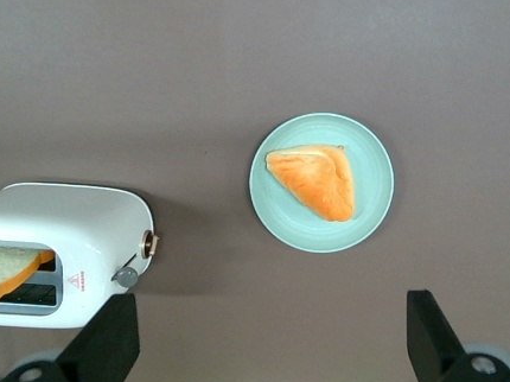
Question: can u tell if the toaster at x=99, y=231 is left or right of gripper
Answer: Left.

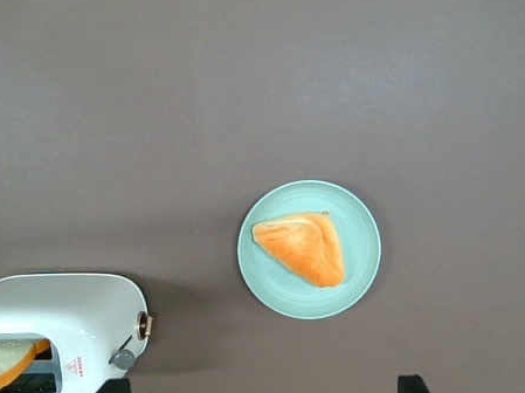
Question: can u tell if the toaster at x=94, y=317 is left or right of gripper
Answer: Left.

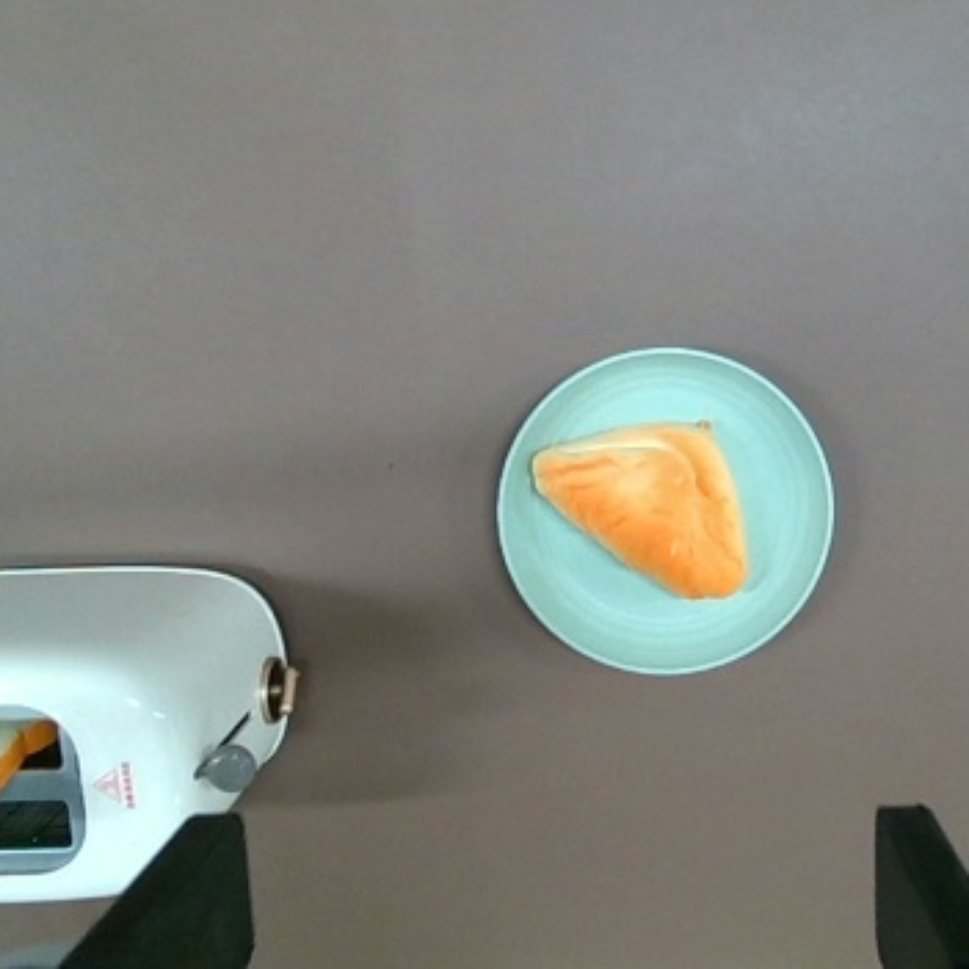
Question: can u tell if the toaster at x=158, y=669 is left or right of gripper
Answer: Left.

